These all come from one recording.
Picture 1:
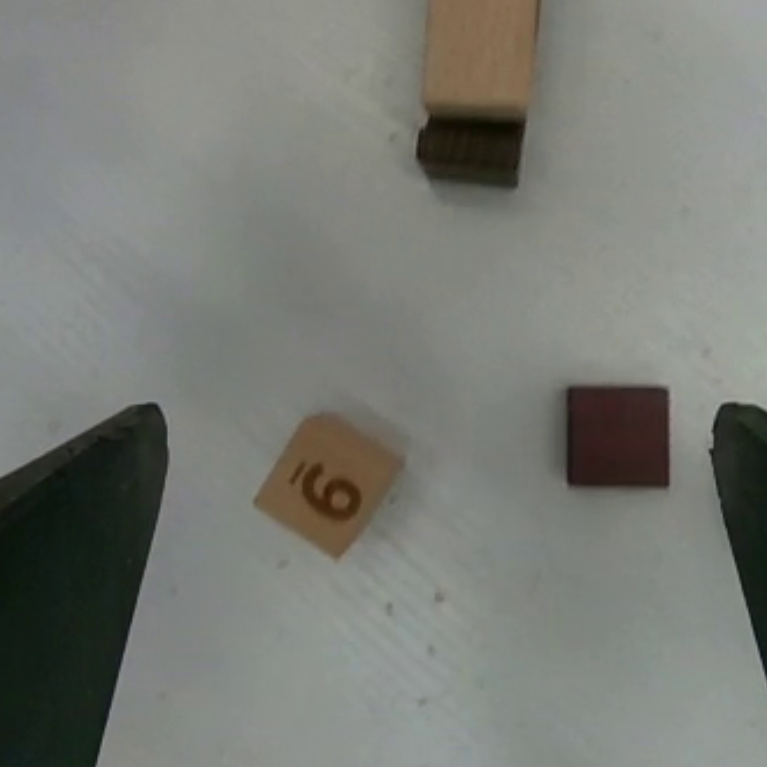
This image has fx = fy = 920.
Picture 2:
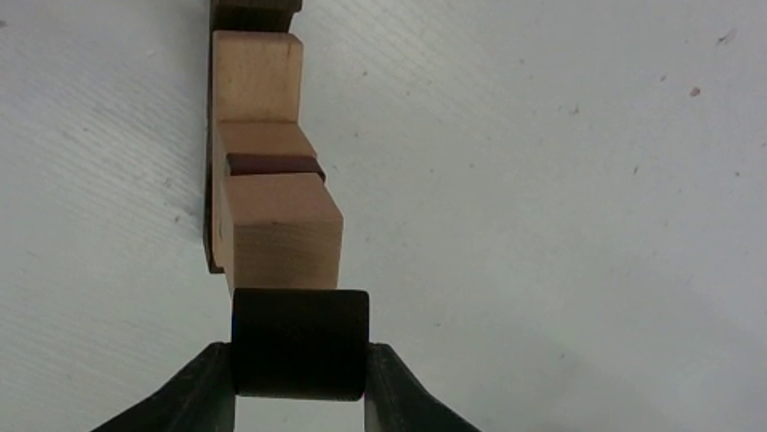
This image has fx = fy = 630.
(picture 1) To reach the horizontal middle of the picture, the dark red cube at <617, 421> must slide left.
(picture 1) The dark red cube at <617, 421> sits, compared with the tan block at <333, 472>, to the right in the photo.
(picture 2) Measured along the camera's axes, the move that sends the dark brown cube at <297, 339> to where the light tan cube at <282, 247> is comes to 1 centimeter to the left, 2 centimeters up and 2 centimeters forward.
